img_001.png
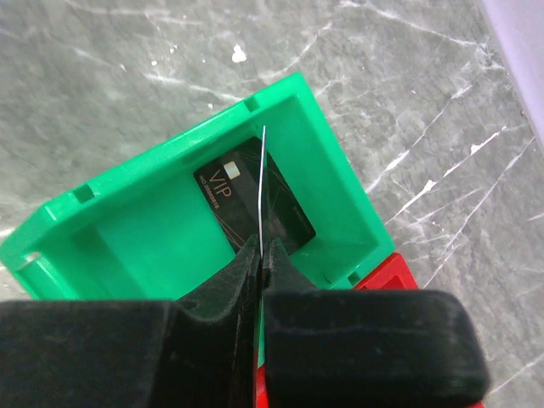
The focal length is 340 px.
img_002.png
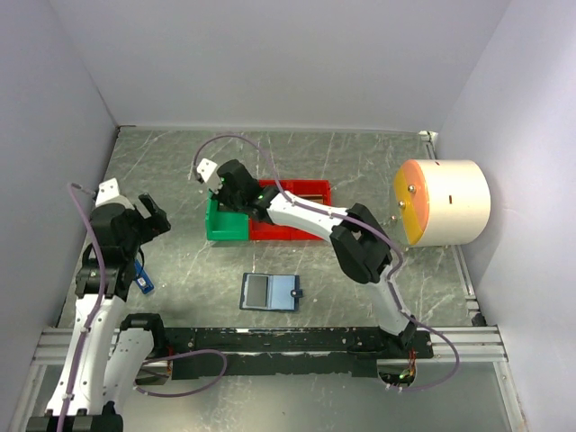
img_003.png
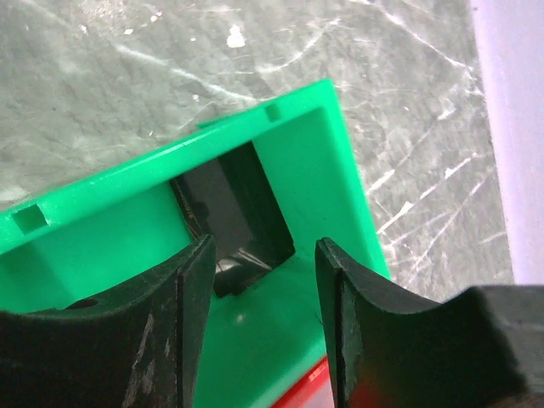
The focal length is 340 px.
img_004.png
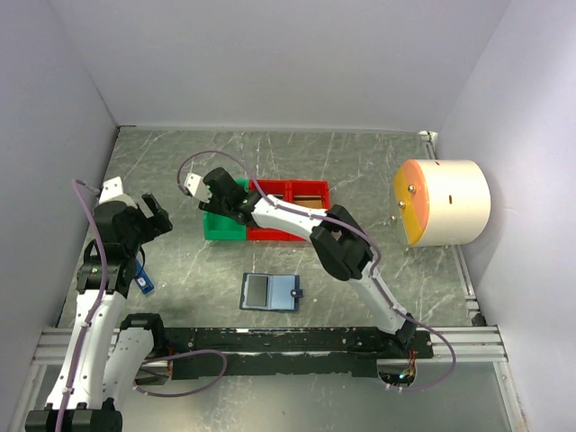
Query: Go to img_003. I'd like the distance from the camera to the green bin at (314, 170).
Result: That's 17.1 centimetres.
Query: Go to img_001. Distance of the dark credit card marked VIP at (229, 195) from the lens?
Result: The depth is 24.0 centimetres.
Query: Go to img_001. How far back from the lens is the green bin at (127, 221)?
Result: The camera is 22.0 centimetres from the green bin at (127, 221).
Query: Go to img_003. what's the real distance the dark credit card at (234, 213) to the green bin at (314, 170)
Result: 6.3 centimetres or so.
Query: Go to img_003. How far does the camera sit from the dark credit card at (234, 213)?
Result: That's 20.8 centimetres.
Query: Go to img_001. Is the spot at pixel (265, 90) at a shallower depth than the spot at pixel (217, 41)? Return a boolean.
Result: true
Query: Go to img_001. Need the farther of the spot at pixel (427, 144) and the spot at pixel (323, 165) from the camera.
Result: That's the spot at pixel (427, 144).
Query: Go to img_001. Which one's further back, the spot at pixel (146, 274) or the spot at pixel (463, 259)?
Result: The spot at pixel (463, 259) is further.
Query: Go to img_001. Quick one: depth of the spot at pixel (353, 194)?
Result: 19.2 centimetres.
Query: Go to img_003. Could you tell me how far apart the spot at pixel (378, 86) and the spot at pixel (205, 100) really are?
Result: roughly 15.2 centimetres
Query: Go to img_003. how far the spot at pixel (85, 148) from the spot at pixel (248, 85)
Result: It's about 10.2 centimetres.
